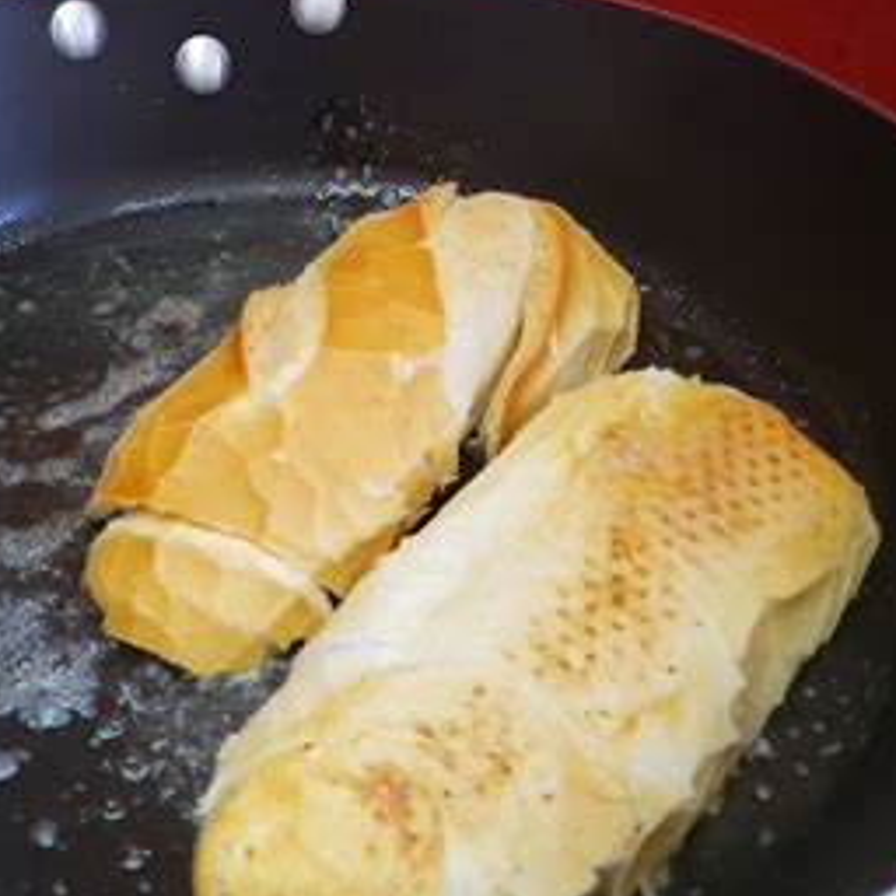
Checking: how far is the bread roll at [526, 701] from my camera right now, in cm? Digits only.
37.6
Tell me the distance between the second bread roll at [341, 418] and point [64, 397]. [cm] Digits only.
7.0
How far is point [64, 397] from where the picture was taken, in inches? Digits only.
18.5
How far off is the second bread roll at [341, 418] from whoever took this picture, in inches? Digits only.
16.8
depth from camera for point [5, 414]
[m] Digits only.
0.465
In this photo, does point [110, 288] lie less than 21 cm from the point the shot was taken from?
no
